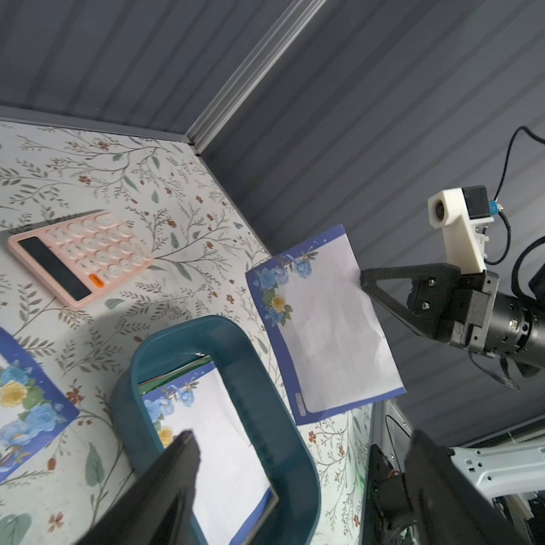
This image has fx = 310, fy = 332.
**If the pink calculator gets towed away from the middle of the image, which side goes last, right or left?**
Right.

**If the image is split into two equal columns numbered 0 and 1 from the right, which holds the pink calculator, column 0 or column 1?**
Column 1.

